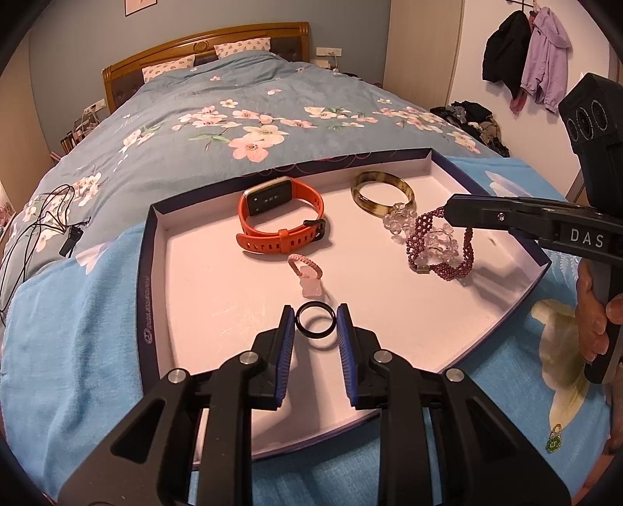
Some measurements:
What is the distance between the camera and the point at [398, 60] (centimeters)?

~169.6 cm

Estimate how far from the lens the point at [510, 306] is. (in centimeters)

~14.3 cm

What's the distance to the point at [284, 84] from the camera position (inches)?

~36.8 in

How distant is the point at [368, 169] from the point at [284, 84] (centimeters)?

~101.7 cm

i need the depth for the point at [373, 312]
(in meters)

~0.144 m

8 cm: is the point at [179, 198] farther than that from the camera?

Yes

